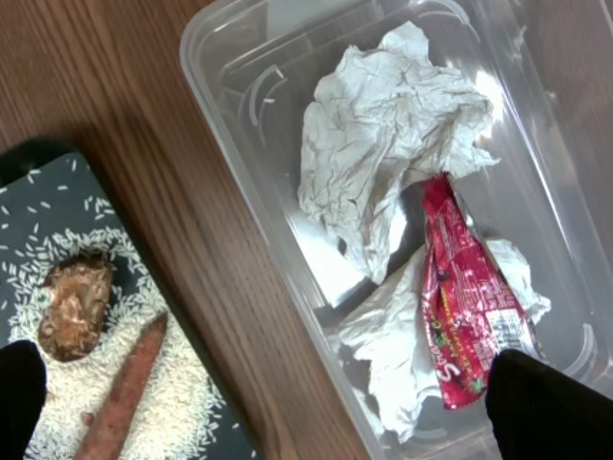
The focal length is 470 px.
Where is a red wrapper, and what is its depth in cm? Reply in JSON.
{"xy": [474, 318], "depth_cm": 27.3}
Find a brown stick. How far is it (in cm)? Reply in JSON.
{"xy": [105, 437], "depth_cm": 28.7}
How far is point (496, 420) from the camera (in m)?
0.093
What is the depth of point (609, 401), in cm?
7.1
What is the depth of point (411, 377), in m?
0.291
